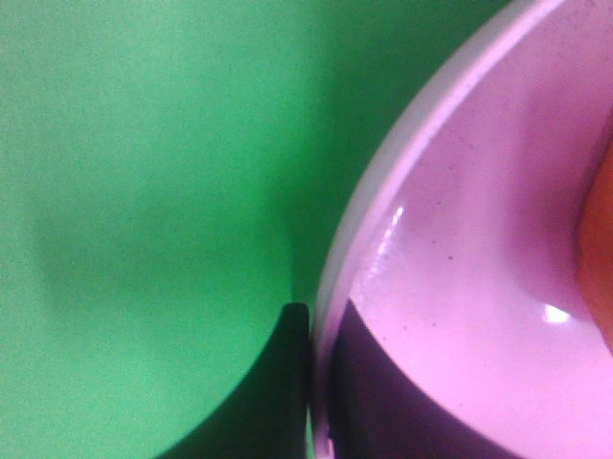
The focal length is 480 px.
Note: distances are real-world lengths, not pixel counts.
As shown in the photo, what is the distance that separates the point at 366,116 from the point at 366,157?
0.010 m

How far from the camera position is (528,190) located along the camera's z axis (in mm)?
127

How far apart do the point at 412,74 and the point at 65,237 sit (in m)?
0.091

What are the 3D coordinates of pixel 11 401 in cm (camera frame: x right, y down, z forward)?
(-7.6, 4.9, 12.5)

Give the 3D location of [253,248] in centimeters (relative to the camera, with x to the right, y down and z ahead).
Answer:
(-1.4, 0.9, 12.4)

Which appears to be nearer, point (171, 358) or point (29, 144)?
point (29, 144)

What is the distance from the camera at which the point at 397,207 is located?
12.0 centimetres

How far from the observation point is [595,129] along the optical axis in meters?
0.121

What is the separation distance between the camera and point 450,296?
0.133 metres

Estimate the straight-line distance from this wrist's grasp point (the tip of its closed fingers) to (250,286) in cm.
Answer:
2.0

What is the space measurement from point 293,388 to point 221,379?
61mm

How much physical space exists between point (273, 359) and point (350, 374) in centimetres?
1.4

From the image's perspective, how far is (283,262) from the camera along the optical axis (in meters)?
0.127

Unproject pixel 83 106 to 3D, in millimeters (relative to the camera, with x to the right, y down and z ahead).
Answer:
(-49, -23, 106)

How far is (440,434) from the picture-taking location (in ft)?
0.220

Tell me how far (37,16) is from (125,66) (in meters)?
0.019

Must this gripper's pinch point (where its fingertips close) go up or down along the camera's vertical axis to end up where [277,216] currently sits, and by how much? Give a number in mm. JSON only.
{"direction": "up", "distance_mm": 30}

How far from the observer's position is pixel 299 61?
10.8 centimetres

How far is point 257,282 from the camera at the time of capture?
127 mm

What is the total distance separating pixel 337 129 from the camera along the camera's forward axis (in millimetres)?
115

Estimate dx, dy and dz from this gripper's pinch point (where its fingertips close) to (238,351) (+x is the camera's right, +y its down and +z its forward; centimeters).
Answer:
(-1.9, 0.7, 1.2)

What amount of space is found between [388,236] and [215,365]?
5.9 centimetres

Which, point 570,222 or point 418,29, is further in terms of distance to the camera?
point 570,222

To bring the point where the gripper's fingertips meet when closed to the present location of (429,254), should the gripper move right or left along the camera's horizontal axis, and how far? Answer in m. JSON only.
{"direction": "right", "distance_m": 0.032}

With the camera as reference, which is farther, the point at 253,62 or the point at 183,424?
the point at 183,424
